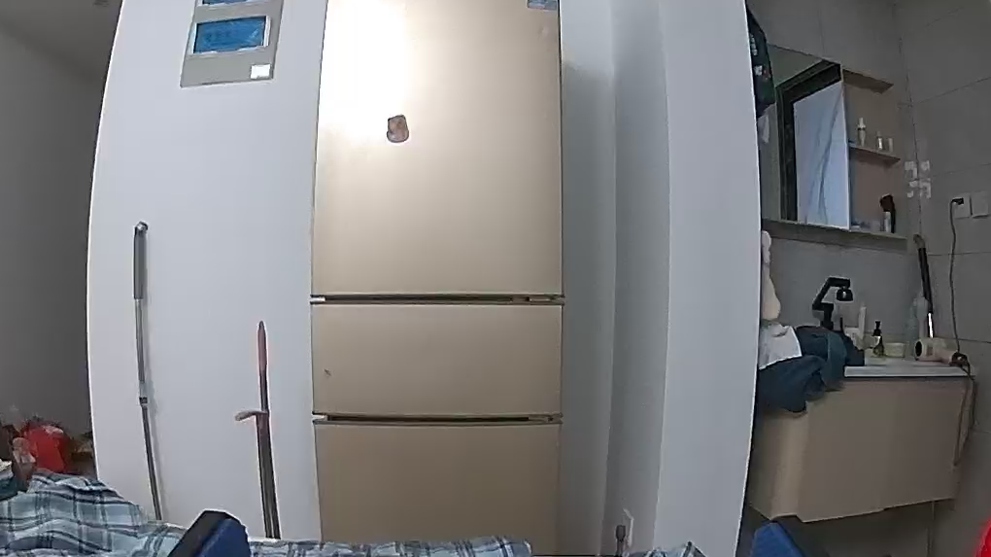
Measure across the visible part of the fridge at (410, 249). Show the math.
Physical size: about 51.6 cm
Edges: (313, 249), (561, 249)
Apparent size = 561 - 313 = 248 px
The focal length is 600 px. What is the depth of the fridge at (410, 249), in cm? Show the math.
Distance from the camera = focal length * physical size / apparent size = 600 * 51.6 / 248 = 124.8 cm
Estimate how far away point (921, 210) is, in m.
1.791
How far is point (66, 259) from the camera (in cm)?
289.9
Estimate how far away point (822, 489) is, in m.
1.378
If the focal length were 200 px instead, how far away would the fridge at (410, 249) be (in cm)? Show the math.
Distance from the camera = focal length * physical size / apparent size = 200 * 51.6 / 248 = 41.6 cm
